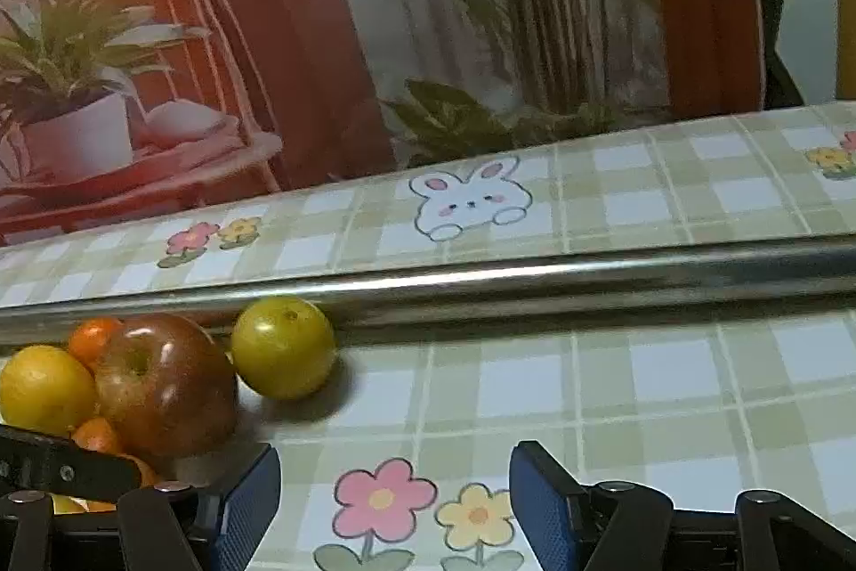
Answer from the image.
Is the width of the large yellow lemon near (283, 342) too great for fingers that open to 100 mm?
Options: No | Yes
No

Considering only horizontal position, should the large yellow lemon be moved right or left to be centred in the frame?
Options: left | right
right

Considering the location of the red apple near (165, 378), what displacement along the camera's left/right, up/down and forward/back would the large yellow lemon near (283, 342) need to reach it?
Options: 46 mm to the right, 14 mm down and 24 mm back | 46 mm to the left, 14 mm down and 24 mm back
46 mm to the left, 14 mm down and 24 mm back

